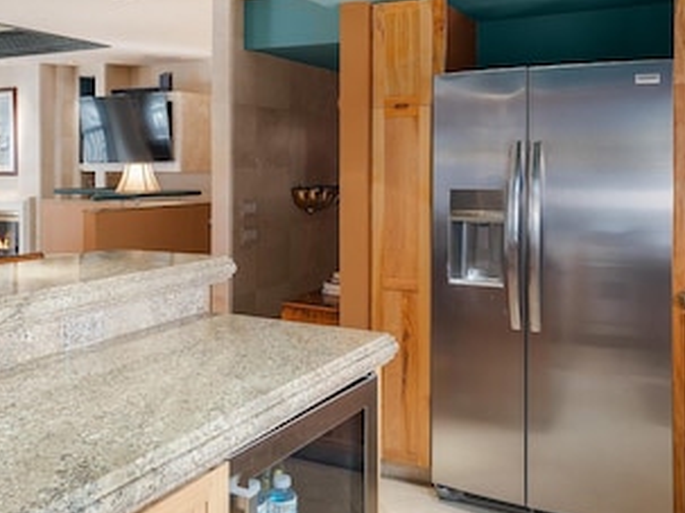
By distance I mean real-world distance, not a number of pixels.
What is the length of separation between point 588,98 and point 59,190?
4623 mm

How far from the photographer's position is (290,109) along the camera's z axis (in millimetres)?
4383

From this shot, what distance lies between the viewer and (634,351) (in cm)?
259

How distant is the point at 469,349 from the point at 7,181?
18.5 feet

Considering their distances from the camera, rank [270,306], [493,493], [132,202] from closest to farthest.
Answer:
1. [493,493]
2. [270,306]
3. [132,202]

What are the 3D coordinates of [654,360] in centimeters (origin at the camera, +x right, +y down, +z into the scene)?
(117, 38, 257)

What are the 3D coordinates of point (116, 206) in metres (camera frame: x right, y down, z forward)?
(-1.60, -0.38, 4.95)

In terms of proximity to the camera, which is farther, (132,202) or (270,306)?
(132,202)

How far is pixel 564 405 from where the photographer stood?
2731 millimetres

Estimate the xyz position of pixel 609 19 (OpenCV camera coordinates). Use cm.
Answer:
(130, -116, 315)

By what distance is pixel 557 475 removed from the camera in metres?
2.78

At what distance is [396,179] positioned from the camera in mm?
3074

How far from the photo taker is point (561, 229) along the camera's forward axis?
2643 mm

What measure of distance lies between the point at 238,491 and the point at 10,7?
13.6 ft

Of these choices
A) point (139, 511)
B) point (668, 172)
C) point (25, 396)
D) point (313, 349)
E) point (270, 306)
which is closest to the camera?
point (139, 511)

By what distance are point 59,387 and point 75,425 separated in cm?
23

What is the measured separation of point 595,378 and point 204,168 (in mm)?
4281

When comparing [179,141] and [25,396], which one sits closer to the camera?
[25,396]

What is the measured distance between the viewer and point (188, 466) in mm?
1178

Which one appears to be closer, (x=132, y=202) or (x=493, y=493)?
(x=493, y=493)

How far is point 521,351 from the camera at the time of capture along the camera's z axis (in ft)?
9.14

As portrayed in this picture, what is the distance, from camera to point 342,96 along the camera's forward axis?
3.15m

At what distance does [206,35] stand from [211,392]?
4.24 metres
